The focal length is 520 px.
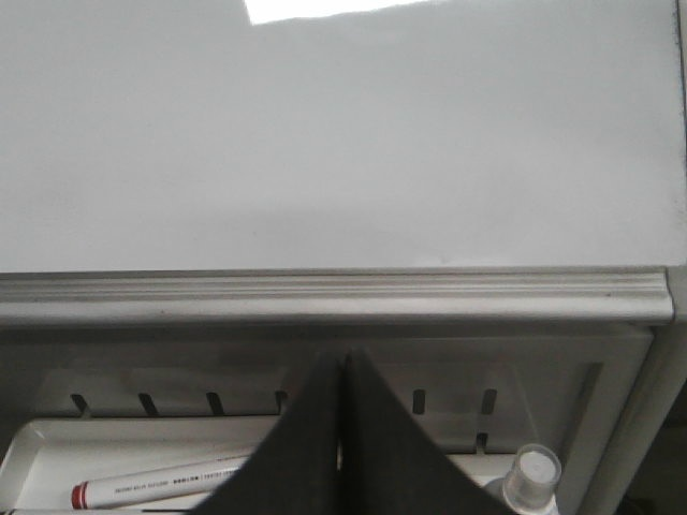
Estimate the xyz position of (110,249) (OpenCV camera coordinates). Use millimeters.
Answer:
(-93, 1, 207)

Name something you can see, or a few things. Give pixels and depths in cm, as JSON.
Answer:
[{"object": "bottle", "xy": [531, 476], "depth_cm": 23.2}]

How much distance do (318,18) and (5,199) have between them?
0.455 ft

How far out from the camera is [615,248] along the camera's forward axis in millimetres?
205

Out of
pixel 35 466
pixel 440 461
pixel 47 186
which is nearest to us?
pixel 440 461

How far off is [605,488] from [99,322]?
28.8cm

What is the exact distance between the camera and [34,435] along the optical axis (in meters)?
0.317

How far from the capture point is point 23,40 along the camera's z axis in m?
0.208

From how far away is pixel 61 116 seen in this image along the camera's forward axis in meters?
0.206

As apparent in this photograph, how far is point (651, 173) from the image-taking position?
0.205 m

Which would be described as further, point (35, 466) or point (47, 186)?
point (35, 466)

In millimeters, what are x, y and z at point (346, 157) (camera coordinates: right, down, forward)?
(-1, -35, 205)

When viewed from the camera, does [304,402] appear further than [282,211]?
No

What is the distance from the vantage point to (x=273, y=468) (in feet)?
0.232

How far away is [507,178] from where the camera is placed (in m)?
0.202

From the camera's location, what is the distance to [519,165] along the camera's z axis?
202mm

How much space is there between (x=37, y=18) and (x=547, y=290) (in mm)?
227

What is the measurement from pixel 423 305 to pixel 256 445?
0.171 m
